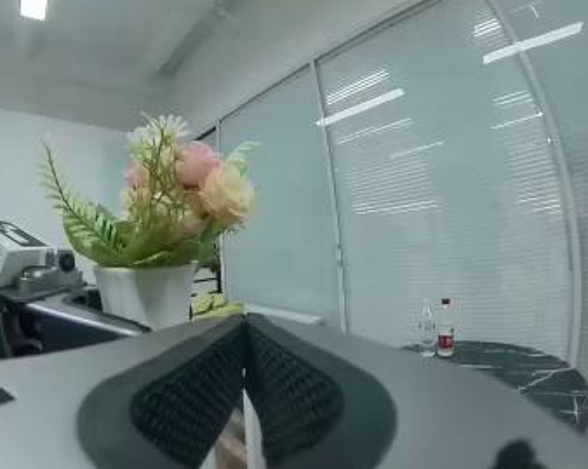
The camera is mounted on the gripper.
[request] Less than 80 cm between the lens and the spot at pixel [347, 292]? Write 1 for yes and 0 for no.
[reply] 0
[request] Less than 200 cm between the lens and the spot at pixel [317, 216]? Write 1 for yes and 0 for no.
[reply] 1
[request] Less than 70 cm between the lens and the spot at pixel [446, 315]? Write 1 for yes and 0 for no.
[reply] 0
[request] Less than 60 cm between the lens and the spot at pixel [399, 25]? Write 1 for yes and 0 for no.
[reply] 0
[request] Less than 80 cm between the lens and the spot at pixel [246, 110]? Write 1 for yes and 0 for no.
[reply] 0
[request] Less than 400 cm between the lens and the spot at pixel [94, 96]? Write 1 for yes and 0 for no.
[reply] 1
